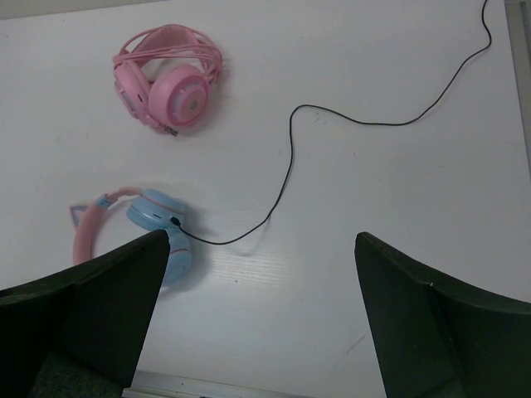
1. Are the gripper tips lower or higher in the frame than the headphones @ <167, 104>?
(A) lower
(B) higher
(A)
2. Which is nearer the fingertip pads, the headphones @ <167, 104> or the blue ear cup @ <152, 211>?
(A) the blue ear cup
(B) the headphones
(A)
